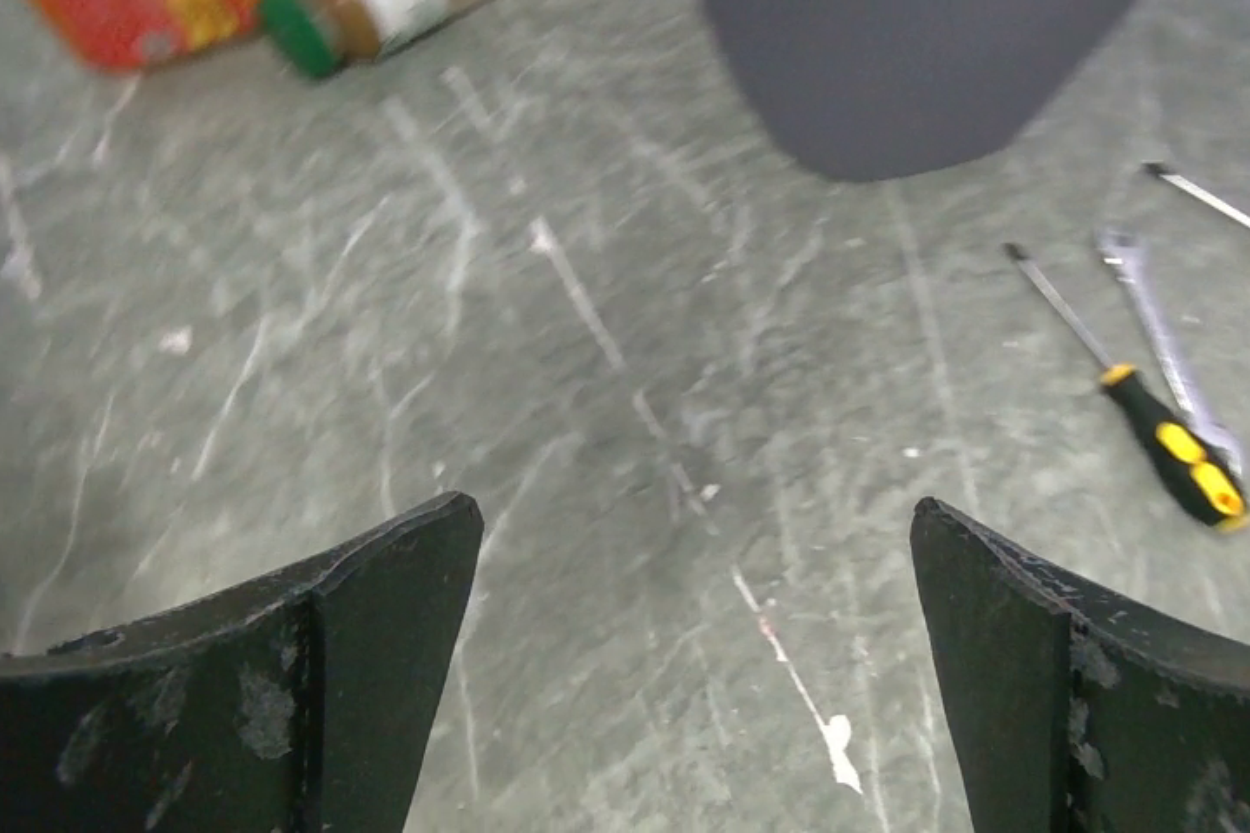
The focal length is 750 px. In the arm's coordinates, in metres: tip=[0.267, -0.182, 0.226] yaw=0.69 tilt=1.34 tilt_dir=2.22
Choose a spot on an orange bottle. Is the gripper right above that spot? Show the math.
Orange bottle: at (129, 35)
Going straight down, the gripper lands at: (619, 656)
Gap right in the image ≈ -0.265 m
Gap up in the image ≈ 0.277 m
Image right, in the arm's axes = (cos(yaw), sin(yaw)) = (cos(0.69), sin(0.69)) = (0.771, 0.637)
Image up, in the arm's axes = (-sin(yaw), cos(yaw)) = (-0.637, 0.771)
Move = gap right × image right + gap up × image up = -0.265 × (0.771, 0.637) + 0.277 × (-0.637, 0.771) = (-0.381, 0.045) m
Goal = tip + move = (0.267, -0.182) + (-0.381, 0.045) = (-0.114, -0.137) m
Distance to move = √((-0.381)² + 0.045²) = 0.384 m
Lined up (within 0.02 m)? 0.384 ≥ 0.02, so no
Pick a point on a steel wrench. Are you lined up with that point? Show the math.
Steel wrench: at (1122, 250)
Going straight down, the gripper lands at: (619, 656)
Gap right in the image ≈ 0.299 m
Gap up in the image ≈ 0.258 m
Image right, in the arm's axes = (cos(yaw), sin(yaw)) = (cos(0.69), sin(0.69)) = (0.771, 0.637)
Image up, in the arm's axes = (-sin(yaw), cos(yaw)) = (-0.637, 0.771)
Move = gap right × image right + gap up × image up = 0.299 × (0.771, 0.637) + 0.258 × (-0.637, 0.771) = (0.066, 0.389) m
Goal = tip + move = (0.267, -0.182) + (0.066, 0.389) = (0.333, 0.207) m
Distance to move = √(0.066² + 0.389²) = 0.395 m
Lined up (within 0.02 m)? 0.395 ≥ 0.02, so no
